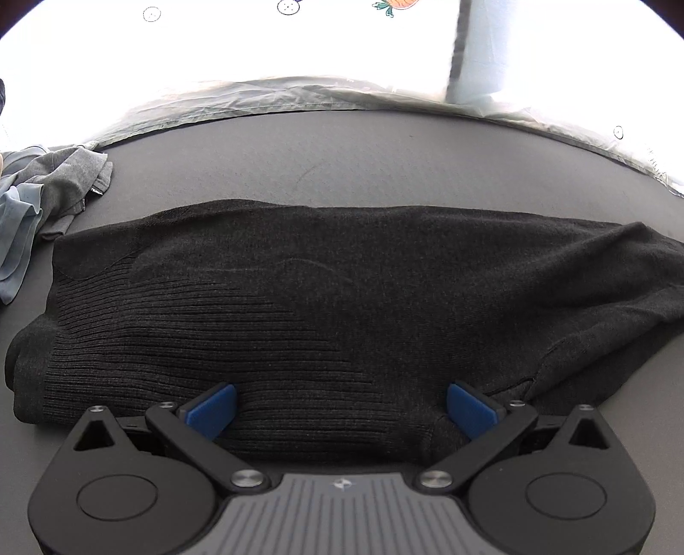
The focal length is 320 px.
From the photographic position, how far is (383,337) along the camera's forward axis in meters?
0.157

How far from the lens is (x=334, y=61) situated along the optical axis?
33.2cm

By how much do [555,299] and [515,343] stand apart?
0.140 feet

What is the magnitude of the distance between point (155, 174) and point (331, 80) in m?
0.260

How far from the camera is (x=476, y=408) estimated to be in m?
0.104

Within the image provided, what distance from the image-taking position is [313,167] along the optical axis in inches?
10.74

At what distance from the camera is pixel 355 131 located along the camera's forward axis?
1.052ft

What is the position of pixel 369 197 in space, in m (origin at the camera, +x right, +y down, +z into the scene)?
(0.023, -0.092, 0.246)

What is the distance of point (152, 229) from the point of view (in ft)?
0.648

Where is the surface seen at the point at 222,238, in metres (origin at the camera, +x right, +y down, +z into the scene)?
(-0.076, -0.047, 0.190)

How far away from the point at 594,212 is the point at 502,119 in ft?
0.659

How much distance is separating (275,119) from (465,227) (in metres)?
0.297

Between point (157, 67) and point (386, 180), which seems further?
point (157, 67)

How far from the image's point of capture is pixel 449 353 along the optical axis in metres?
0.148

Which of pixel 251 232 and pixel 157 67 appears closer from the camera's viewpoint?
pixel 251 232

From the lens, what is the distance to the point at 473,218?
0.618 ft

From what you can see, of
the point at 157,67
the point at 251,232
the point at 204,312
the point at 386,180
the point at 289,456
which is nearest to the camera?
the point at 289,456

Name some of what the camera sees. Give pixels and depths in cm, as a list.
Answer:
- black ribbed sweater (325,295): 16.4 cm
- grey table (364,162): 27.9 cm
